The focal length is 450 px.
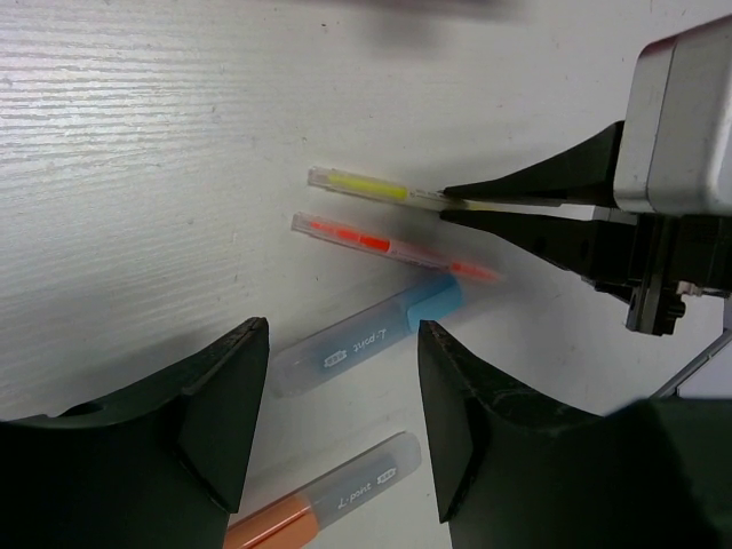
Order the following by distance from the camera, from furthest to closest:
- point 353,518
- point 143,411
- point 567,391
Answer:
point 567,391
point 353,518
point 143,411

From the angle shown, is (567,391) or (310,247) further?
(567,391)

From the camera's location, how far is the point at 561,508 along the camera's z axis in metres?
0.051

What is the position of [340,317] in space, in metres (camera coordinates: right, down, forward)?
(-0.009, 0.020, 0.231)

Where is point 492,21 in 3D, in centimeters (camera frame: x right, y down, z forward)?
(8.1, -15.6, 26.8)

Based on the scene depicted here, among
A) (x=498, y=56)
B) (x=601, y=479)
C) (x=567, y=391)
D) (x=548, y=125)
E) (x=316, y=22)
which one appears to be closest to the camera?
(x=601, y=479)

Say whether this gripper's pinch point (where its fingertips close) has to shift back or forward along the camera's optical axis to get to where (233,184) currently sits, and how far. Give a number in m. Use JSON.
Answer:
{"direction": "forward", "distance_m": 0.043}

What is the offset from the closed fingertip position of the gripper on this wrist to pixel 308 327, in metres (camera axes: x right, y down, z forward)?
(-0.019, 0.007, 0.072)

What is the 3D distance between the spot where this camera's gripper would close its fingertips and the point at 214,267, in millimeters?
74

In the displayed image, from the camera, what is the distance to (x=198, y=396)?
8.7cm

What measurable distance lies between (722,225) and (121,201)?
8.13 inches

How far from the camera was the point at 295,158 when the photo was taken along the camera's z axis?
0.208 m

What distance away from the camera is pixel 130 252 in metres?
0.173

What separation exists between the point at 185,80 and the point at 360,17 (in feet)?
0.310

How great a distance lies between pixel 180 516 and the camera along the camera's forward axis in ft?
0.262

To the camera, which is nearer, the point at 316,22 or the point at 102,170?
the point at 102,170

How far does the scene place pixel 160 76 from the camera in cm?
17.2

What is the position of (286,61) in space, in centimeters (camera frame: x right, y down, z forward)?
(-3.2, -9.7, 20.0)

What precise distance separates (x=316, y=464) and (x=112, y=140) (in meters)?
0.178

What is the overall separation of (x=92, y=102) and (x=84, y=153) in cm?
1.9

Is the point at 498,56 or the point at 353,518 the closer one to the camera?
the point at 353,518

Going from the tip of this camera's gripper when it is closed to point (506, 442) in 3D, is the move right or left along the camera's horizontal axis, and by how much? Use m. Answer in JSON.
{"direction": "right", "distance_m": 0.025}

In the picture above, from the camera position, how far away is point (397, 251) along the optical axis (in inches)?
9.70

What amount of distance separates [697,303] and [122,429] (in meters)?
0.605

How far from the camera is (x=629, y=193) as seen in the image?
0.352 feet

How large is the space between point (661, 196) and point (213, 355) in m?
0.110

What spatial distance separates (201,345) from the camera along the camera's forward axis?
193mm
